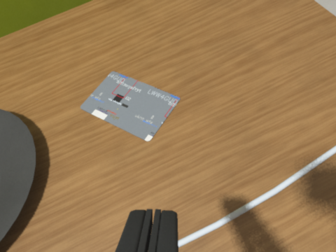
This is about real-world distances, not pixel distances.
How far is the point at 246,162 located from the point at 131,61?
0.542 ft

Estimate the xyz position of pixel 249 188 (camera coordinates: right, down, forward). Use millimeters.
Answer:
(62, 47, 223)

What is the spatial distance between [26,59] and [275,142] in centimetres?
29.1

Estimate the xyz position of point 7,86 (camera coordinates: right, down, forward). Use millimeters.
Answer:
(-174, -43, 336)

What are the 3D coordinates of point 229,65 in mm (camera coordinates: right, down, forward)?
(62, -60, 294)

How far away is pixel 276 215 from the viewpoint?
0.209 meters

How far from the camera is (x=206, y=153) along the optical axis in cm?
24.6

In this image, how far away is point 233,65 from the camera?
0.293m

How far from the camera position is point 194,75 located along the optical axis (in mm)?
295

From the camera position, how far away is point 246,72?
0.935ft

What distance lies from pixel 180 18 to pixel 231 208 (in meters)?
0.229

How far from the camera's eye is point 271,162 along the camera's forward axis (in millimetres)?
231

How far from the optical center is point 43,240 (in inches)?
9.15

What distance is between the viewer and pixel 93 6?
0.392 metres

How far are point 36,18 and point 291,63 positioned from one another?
1.609 ft

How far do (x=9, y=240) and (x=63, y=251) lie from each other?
47 mm

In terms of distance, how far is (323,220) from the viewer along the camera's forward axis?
0.660 feet

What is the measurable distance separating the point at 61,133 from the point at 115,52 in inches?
4.32
